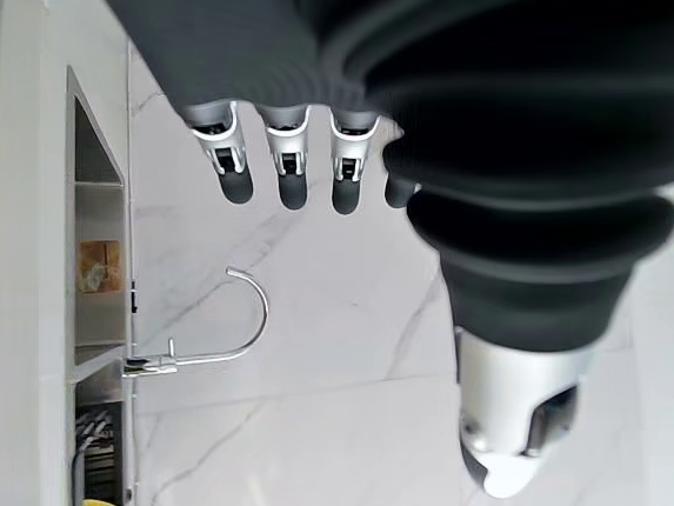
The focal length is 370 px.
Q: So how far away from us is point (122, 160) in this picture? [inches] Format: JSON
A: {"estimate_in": 33.7}
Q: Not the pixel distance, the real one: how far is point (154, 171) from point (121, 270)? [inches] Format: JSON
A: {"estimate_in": 11.3}
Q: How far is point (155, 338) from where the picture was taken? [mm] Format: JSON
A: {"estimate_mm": 877}
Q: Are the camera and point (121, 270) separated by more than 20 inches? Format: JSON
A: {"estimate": true}
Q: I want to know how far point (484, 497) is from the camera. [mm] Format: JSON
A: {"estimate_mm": 1111}
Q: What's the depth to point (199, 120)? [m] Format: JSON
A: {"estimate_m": 0.116}
